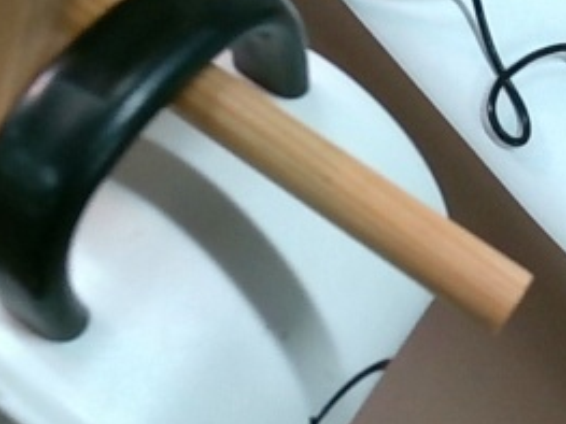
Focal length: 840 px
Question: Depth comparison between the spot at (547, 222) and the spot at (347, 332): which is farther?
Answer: The spot at (547, 222).

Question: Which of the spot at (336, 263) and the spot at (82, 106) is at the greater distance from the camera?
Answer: The spot at (336, 263).

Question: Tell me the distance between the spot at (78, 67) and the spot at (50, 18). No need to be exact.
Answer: About 0.03 m.

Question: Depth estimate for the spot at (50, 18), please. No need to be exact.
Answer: About 0.12 m.

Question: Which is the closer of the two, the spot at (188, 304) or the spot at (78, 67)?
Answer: The spot at (78, 67).

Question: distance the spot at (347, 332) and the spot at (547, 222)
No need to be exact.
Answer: About 0.44 m.

